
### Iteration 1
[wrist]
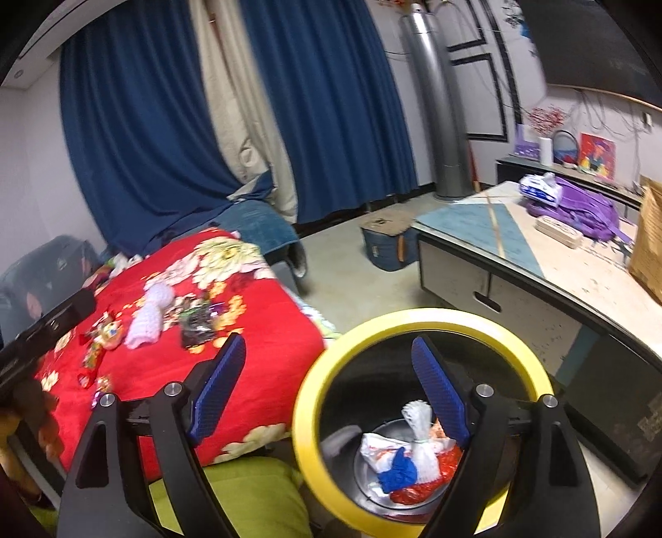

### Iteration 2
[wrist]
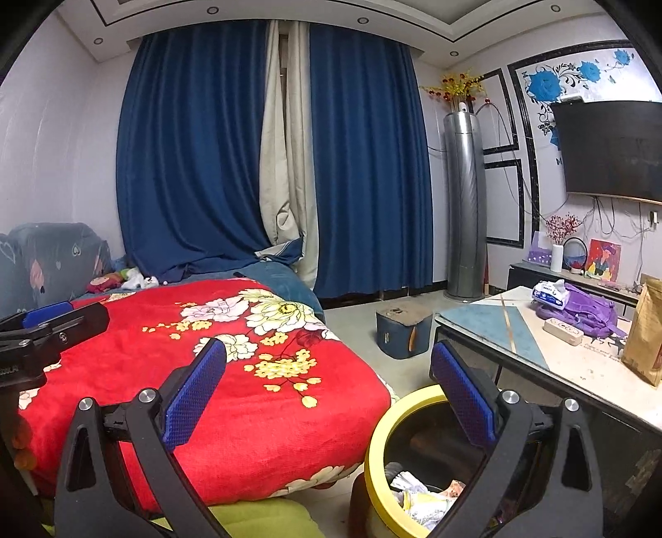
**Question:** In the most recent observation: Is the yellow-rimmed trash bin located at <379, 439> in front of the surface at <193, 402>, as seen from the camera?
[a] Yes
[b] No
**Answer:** b

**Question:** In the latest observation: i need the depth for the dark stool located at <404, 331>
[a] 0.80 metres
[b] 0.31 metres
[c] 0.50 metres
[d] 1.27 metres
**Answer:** d

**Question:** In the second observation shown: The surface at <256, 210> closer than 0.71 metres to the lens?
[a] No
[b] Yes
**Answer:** a

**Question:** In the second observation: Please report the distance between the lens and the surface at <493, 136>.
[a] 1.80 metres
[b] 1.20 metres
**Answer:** a

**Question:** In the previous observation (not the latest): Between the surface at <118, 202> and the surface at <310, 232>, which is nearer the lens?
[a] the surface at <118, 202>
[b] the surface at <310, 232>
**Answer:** a

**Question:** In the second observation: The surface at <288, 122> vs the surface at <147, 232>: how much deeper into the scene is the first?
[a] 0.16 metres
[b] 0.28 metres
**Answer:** b

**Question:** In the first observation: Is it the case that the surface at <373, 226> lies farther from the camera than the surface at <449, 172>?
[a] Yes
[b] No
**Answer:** b

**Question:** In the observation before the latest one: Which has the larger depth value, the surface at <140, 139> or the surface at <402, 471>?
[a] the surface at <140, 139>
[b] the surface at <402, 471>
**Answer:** a

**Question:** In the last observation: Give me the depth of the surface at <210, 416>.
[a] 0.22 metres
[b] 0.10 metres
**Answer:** a

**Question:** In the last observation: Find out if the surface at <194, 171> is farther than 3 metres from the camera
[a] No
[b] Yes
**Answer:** a

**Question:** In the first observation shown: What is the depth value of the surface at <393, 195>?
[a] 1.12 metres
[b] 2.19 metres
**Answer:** b

